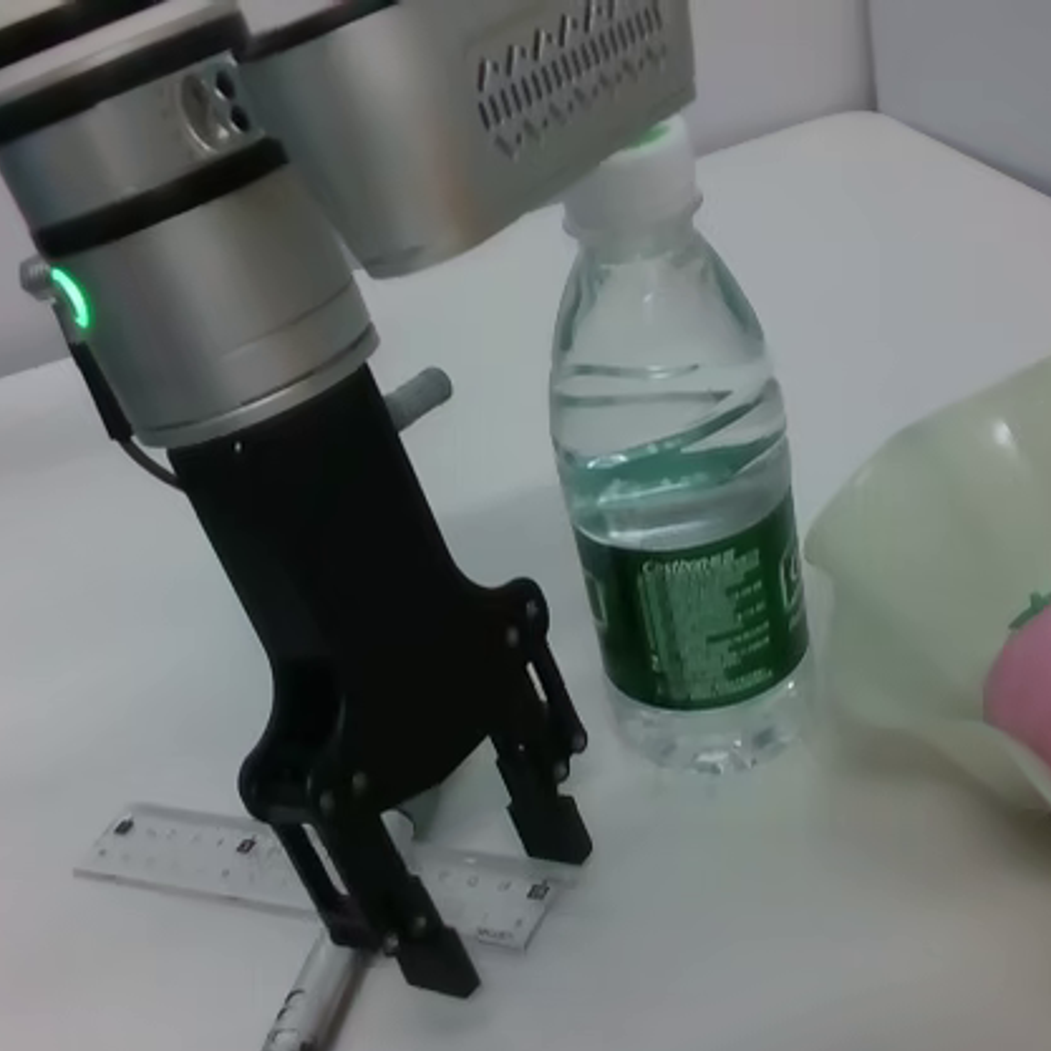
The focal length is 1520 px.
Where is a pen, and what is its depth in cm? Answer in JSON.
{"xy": [298, 1034], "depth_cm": 37.5}
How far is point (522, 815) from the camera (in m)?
0.396
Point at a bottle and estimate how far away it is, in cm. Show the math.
Location: (684, 530)
Edges: (561, 474), (784, 424)
Size in the image = sqrt((784 - 561)**2 + (474 - 424)**2) = 229 px
Physical size ~ 5.8 cm
Depth = focal length * physical size / size in the image = 1520 * 5.8 / 229 = 38.5 cm
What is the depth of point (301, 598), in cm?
30.4
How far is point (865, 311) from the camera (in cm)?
64.1
